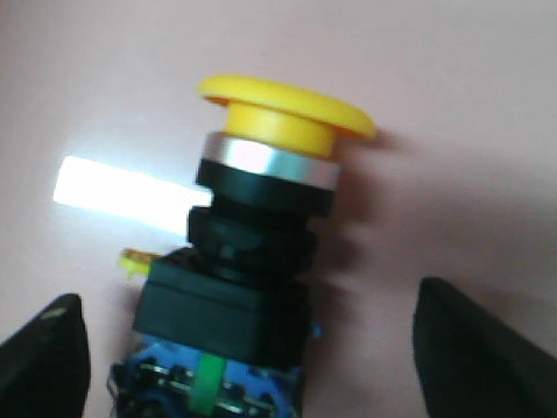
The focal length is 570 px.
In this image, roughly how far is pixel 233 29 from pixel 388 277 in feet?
0.243

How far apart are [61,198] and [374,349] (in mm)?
87

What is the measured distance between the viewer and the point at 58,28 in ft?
0.480

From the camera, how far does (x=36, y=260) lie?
144 mm

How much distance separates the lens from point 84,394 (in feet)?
0.363

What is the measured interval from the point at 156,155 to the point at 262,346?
5.9cm

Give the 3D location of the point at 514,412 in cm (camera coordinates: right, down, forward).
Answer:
(3.2, 2.7, 8.2)

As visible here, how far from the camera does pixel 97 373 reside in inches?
5.61

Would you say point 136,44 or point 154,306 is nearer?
point 154,306

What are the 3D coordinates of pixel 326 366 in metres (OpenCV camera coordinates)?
(0.012, 0.038, 0.144)

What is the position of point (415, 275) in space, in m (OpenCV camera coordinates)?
(0.033, 0.016, 0.145)

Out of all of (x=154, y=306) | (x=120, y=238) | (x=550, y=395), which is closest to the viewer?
(x=550, y=395)

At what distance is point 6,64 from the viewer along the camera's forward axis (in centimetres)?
14.6

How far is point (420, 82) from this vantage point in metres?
0.145

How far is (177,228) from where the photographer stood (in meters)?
0.143

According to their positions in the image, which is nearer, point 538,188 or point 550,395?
point 550,395

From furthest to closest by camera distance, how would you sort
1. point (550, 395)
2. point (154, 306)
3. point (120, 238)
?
point (120, 238), point (154, 306), point (550, 395)

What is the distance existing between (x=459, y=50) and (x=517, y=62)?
0.014 meters

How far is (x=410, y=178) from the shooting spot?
0.145 metres

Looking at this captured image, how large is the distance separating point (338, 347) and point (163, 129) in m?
0.070

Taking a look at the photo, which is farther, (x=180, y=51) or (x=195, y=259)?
(x=180, y=51)

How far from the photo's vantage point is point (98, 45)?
0.479 ft
